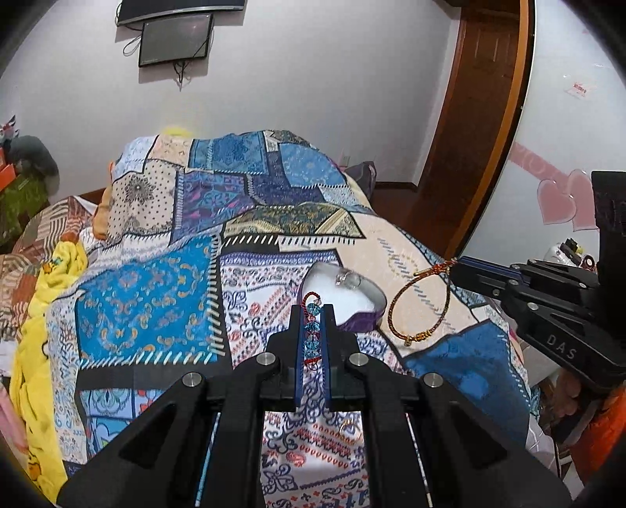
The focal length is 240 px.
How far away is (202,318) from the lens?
0.761 feet

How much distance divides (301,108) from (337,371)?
1.61 meters

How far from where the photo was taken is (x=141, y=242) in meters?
0.42

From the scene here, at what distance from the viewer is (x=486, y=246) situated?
40.05 inches

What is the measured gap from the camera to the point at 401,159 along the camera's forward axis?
1.98 meters

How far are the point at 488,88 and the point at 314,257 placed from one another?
6.569 feet

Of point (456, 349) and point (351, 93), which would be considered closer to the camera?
point (456, 349)

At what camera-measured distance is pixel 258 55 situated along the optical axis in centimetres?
101.5

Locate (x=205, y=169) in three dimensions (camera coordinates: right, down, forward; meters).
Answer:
(-0.320, -0.247, 0.633)

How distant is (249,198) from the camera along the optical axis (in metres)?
0.53

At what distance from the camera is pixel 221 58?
0.95m

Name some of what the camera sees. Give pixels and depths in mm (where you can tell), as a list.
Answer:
- wooden door [481, 117]: 1291 mm
- purple heart-shaped box [352, 301]: 265 mm
- yellow blanket [35, 320]
- red-and-gold braided bracelet [418, 305]
- ring [346, 278]
- patchwork quilt [164, 281]: 259 mm

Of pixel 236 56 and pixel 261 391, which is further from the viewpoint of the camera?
pixel 236 56

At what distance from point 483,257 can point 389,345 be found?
3.760ft

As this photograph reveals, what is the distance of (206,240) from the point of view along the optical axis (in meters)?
0.34

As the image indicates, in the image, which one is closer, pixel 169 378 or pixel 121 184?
pixel 169 378

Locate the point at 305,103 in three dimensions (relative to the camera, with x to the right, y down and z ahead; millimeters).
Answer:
(-52, -963, 1345)

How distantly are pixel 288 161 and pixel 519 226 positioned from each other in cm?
104.8
